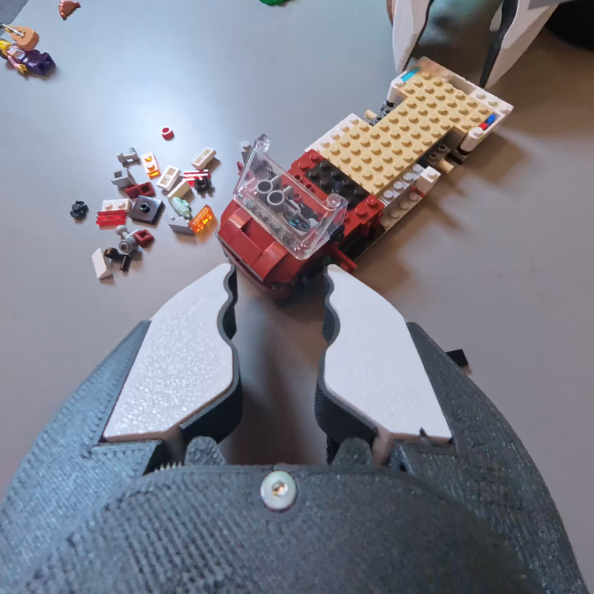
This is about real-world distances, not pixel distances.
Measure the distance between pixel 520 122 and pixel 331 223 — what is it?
170mm

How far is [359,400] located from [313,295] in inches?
3.72

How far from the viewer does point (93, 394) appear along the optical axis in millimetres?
68

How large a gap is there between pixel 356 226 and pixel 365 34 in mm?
188

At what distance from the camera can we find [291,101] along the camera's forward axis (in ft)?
0.673

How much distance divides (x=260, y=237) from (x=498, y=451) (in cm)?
10.5

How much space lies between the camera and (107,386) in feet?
0.229

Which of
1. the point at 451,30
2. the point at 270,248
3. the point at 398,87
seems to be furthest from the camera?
the point at 451,30

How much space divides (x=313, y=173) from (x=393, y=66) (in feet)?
0.442

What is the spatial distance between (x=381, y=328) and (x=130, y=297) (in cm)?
13.8

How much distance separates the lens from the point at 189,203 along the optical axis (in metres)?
0.180

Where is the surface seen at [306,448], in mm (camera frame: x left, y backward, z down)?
(-4, -139, 70)

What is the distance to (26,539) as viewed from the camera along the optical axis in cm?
4.6

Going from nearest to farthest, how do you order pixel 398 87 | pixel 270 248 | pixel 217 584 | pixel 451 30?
pixel 217 584 → pixel 270 248 → pixel 398 87 → pixel 451 30

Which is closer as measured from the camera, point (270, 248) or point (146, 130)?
point (270, 248)

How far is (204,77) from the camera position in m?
0.213

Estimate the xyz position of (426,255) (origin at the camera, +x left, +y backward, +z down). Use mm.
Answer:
(-72, -169, -24)

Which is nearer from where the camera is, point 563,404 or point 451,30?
point 563,404

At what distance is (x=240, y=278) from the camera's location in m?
0.165

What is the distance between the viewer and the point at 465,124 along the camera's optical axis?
6.68 inches

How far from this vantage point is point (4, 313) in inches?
6.18

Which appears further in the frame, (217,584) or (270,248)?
(270,248)

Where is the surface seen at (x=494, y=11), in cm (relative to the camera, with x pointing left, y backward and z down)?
(-15.1, -23.1, -22.0)
